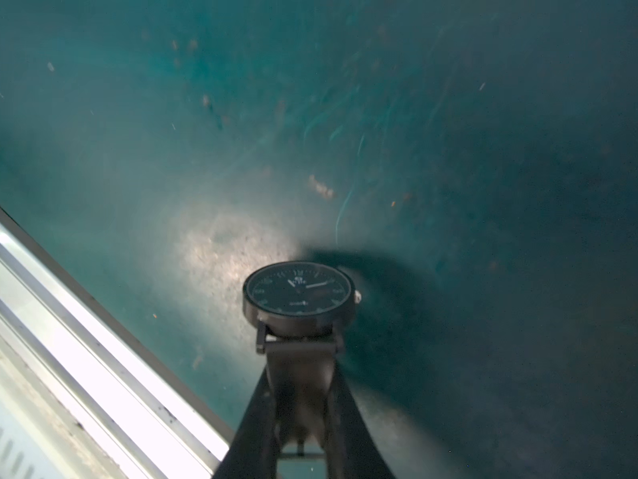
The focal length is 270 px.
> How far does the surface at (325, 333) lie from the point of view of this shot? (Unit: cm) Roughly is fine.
approx. 8 cm
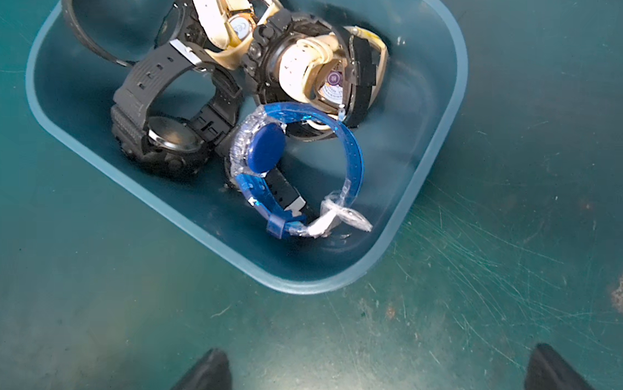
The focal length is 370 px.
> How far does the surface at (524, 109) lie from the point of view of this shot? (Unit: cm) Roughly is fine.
approx. 23 cm
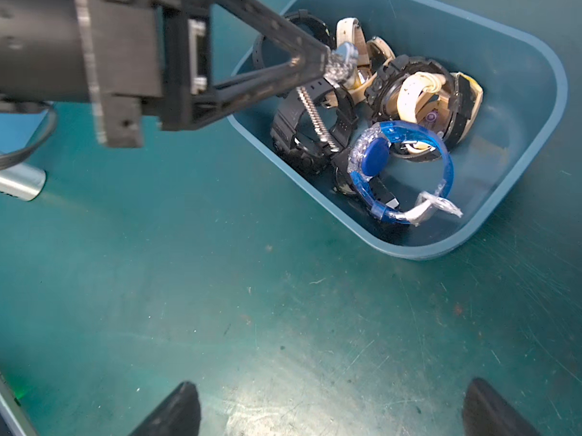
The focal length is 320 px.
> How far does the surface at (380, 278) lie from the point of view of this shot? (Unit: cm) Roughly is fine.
approx. 25 cm
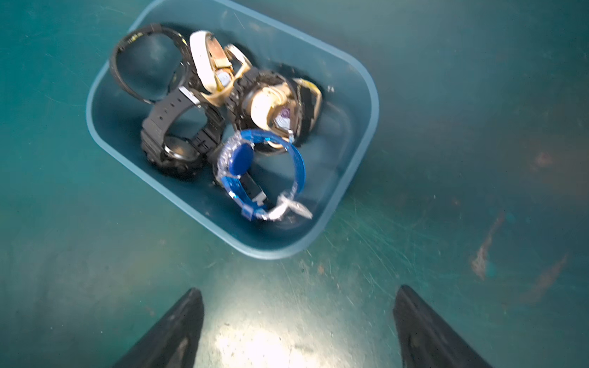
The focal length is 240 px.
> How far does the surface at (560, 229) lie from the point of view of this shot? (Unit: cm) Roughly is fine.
approx. 21 cm
